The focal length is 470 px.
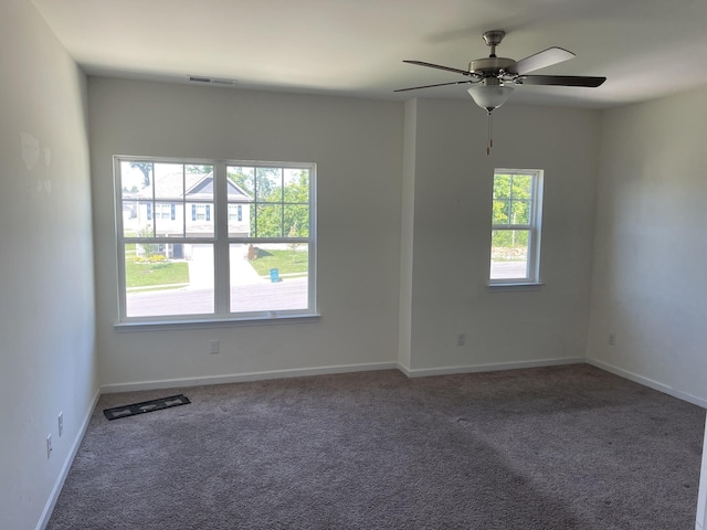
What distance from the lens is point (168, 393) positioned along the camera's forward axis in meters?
4.04

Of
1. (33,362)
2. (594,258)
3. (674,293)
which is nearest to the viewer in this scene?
(33,362)

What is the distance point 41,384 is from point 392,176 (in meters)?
3.30

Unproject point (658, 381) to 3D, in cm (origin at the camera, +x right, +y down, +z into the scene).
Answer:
(279, 107, 431)

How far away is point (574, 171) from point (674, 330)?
1.79m

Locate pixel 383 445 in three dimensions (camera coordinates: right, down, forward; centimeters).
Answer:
(21, 122, 319)

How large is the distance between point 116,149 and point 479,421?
3.62 metres

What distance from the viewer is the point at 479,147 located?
4543mm

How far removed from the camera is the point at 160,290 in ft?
13.7

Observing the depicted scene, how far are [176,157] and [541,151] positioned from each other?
11.5 ft

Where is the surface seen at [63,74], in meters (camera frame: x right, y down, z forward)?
(-1.84, -1.21, 3.00)

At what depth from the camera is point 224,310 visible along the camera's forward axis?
4332 millimetres

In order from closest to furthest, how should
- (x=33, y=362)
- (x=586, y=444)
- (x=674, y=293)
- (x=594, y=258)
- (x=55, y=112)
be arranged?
(x=33, y=362) < (x=55, y=112) < (x=586, y=444) < (x=674, y=293) < (x=594, y=258)

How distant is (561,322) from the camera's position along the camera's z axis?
5.00 meters

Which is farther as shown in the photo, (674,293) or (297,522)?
(674,293)

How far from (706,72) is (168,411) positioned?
477 cm

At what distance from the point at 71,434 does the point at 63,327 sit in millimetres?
680

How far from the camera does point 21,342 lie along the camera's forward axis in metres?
2.10

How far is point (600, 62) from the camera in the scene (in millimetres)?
3258

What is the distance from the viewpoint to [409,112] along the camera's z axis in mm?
4465

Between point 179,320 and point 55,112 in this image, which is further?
point 179,320

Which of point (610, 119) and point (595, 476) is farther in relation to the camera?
point (610, 119)

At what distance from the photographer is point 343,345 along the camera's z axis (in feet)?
15.2
